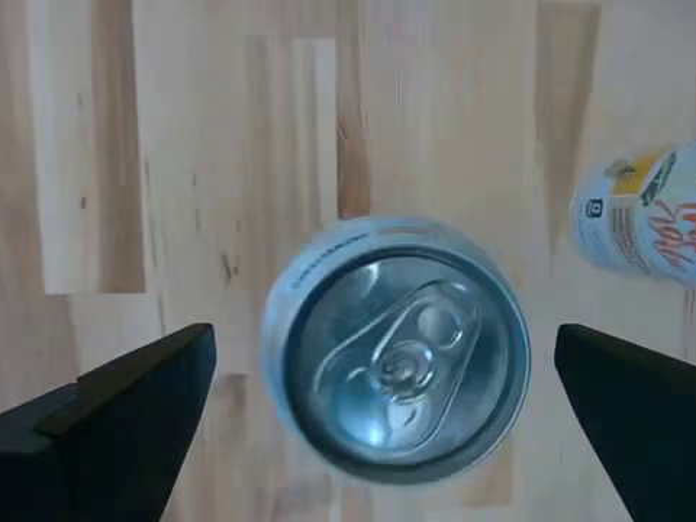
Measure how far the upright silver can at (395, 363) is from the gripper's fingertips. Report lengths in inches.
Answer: 0.3 inches
